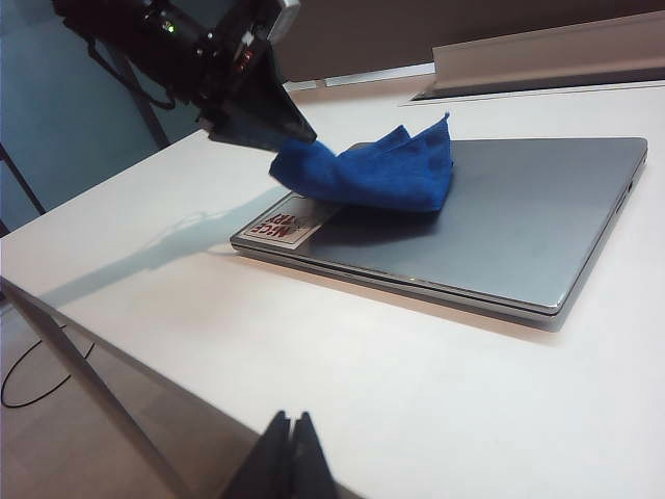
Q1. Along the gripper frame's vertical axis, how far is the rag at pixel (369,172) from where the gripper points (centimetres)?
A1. Down: 9.9 centimetres

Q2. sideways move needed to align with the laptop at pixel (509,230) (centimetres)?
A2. Right: 13.1 centimetres

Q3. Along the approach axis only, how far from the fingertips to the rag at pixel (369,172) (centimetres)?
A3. 37.7 centimetres

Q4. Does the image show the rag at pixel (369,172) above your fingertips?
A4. Yes

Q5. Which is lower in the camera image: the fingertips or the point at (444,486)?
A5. The point at (444,486)

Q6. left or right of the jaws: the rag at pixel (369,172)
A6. Right

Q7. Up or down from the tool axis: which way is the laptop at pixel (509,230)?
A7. Down

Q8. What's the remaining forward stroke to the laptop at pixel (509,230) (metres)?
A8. 0.247 metres

